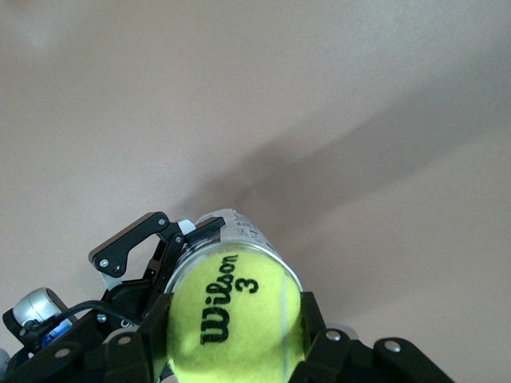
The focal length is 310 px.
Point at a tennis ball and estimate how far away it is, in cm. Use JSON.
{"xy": [233, 318], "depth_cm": 12.1}
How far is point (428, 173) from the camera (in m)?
0.340
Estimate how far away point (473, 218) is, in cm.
34.6
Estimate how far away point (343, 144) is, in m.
0.345
